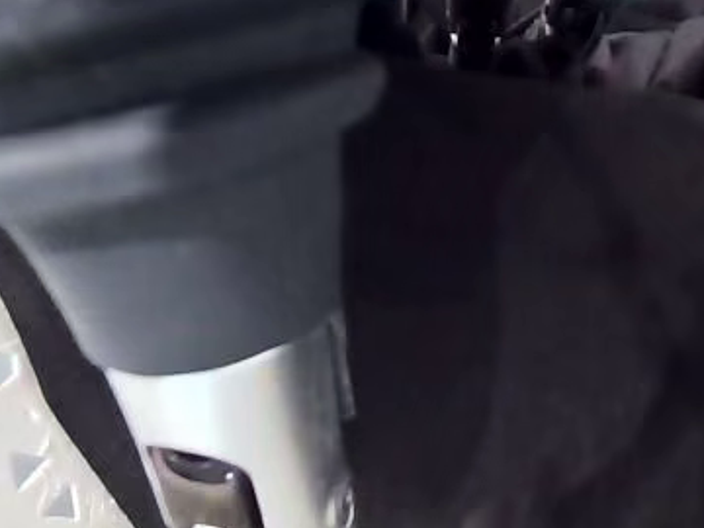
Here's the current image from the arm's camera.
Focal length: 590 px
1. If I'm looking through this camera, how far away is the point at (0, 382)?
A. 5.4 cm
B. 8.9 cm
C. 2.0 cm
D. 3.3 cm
B. 8.9 cm
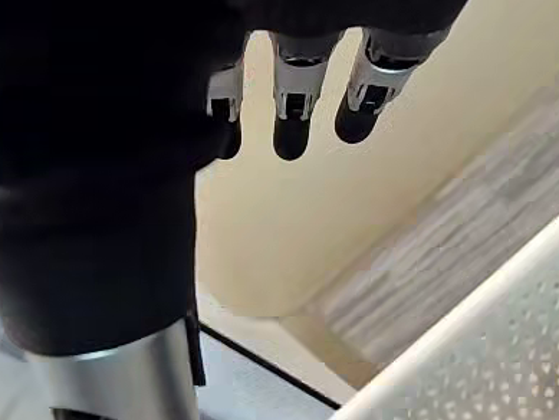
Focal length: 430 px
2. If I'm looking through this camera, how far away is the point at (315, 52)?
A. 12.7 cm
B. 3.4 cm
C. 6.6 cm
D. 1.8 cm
A. 12.7 cm
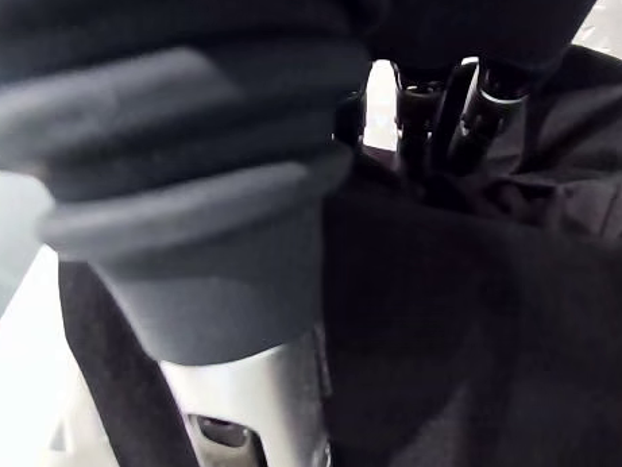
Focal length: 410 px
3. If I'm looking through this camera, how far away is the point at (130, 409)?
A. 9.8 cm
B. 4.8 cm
A. 9.8 cm
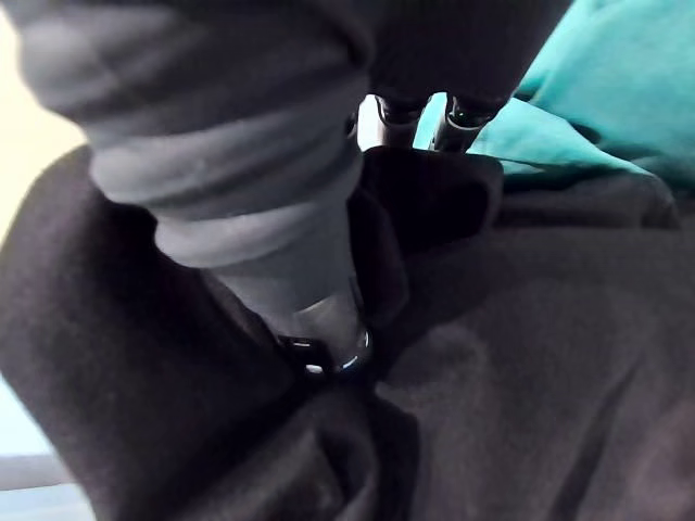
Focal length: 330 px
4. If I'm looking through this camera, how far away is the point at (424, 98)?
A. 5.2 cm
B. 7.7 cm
B. 7.7 cm
